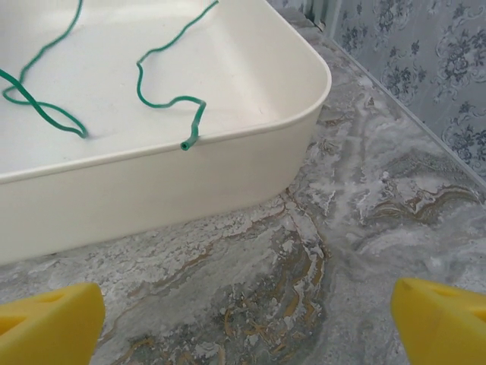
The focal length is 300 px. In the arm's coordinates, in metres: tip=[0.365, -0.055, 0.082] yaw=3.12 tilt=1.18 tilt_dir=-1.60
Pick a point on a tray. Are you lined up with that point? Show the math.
Tray: at (73, 192)
Spot straight below the gripper: (246, 349)
Gap right in the picture ~ -0.073 m
Gap up in the picture ~ 0.046 m
Picture right, in the arm's axes = (cos(yaw), sin(yaw)) = (cos(3.12), sin(3.12)) = (-1.000, 0.022)
Picture up, in the arm's axes = (-sin(yaw), cos(yaw)) = (-0.022, -1.000)
Move = gap right * picture right + gap up * picture up = -0.073 * (-1.000, 0.022) + 0.046 * (-0.022, -1.000) = (0.072, -0.048) m
Target = tip + move = (0.365, -0.055) + (0.072, -0.048) = (0.437, -0.103) m
Length of the move = sqrt(0.072**2 + (-0.048)**2) = 0.087 m
Lined up (within 0.02 m)? 0.087 >= 0.02, so no
